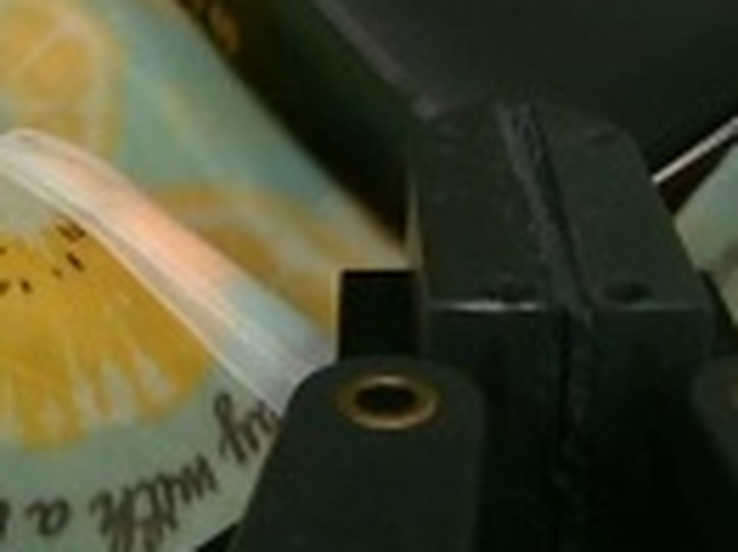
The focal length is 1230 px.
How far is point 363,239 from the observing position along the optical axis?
0.459ft

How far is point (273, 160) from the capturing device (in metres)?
0.150

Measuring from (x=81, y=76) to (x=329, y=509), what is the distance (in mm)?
100

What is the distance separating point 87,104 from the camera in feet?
0.492

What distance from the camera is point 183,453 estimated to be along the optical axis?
4.26 inches

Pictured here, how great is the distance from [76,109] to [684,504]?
0.100 m

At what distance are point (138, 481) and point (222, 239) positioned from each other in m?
0.034

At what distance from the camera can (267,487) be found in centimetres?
6.5

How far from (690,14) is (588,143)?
0.162ft

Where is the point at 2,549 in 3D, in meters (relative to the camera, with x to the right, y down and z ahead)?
(-0.031, 0.023, 0.109)

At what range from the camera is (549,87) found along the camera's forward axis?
0.449 feet

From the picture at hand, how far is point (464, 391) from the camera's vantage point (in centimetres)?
7.4

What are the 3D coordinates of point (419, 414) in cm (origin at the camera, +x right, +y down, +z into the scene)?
(0.3, 0.8, 7.3)

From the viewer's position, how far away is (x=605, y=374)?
79 mm

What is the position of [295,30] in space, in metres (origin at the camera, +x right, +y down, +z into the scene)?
(-0.009, -0.030, 0.145)

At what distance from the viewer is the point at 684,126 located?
13.5 cm
